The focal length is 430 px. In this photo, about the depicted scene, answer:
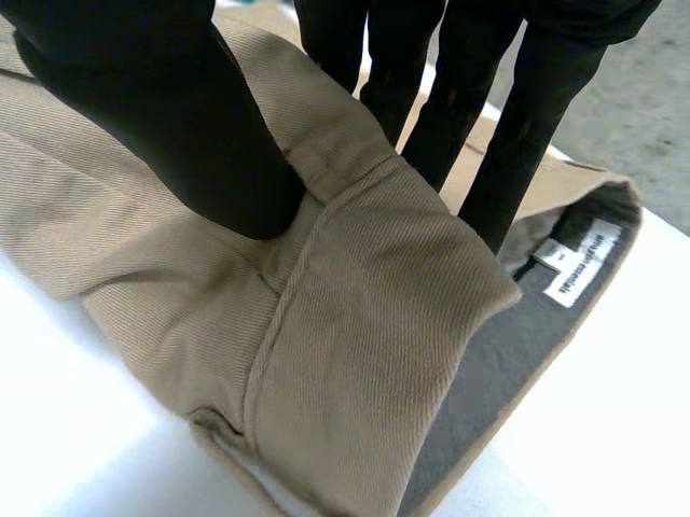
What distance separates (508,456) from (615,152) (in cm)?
55.4

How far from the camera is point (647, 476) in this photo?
19.2 cm

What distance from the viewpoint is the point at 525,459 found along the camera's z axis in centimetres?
17.3

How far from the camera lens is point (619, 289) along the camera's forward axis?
333 millimetres

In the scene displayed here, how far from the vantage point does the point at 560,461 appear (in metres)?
0.179

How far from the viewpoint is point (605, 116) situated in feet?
1.875

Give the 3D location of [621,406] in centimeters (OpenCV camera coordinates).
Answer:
(14.9, 8.1, 22.4)

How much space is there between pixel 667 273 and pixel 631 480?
0.297m

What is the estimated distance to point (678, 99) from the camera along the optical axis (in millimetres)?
516

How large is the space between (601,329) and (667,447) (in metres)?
0.080

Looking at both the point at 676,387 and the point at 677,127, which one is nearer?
the point at 676,387

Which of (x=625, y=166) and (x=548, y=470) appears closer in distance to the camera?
(x=548, y=470)

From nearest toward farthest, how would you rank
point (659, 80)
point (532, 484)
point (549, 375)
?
point (532, 484)
point (549, 375)
point (659, 80)

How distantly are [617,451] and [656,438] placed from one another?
36 millimetres

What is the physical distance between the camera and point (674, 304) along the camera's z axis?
352 mm

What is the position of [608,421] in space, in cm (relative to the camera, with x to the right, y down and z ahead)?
(13.4, 8.4, 21.0)

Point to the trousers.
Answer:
[356,323]

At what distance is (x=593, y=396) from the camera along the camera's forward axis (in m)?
0.221

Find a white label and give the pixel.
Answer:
[577,268]
